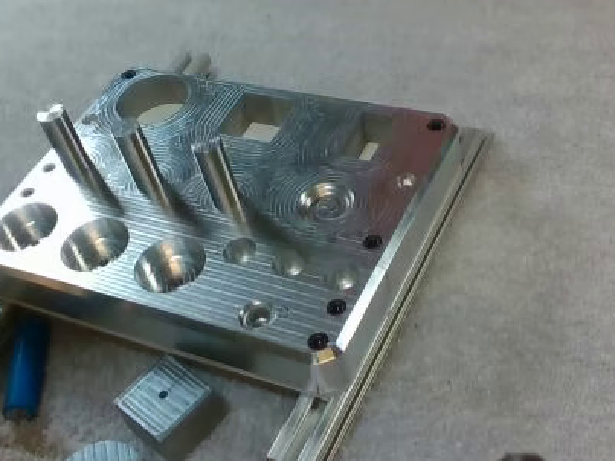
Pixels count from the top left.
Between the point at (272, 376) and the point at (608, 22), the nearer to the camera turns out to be the point at (272, 376).
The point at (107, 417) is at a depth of 515 millimetres.
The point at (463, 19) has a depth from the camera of 709 millimetres.
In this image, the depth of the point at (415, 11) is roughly 727 millimetres.
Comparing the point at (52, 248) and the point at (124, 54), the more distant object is the point at (124, 54).
